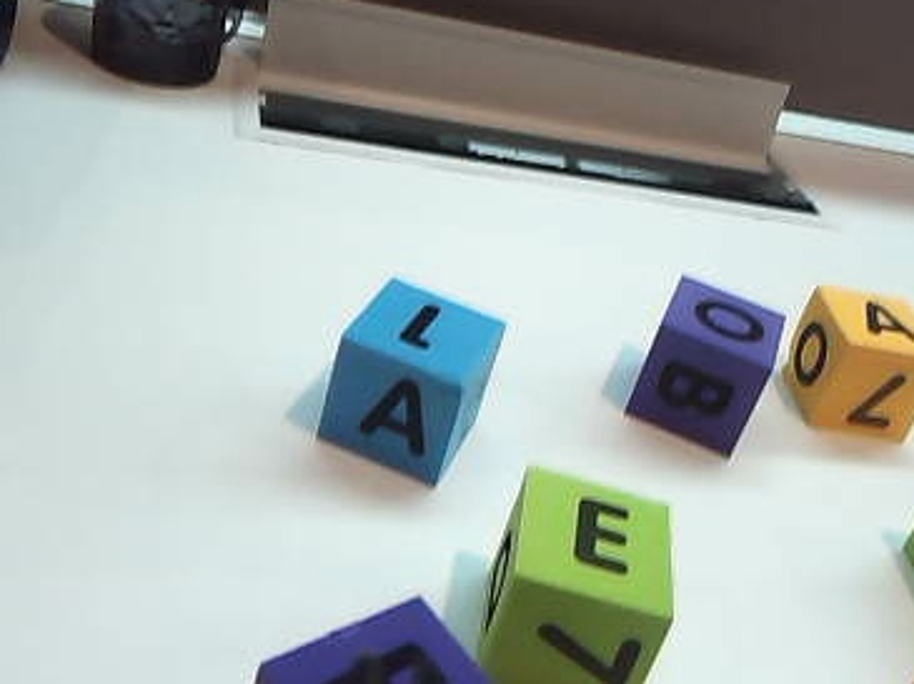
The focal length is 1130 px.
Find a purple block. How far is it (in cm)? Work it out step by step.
Position in the image: (712, 359)
Opposite edges: (679, 435), (737, 296)
Size in the image = √((737 - 679)² + (435 - 296)²) = 151 px
Real size ≈ 6.8 cm
Depth = focal length · real size / size in the image = 1130 · 6.8 / 151 = 50.9 cm
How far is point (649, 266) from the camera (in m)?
0.63
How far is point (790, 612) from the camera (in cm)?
42.2
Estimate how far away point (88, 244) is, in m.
0.51
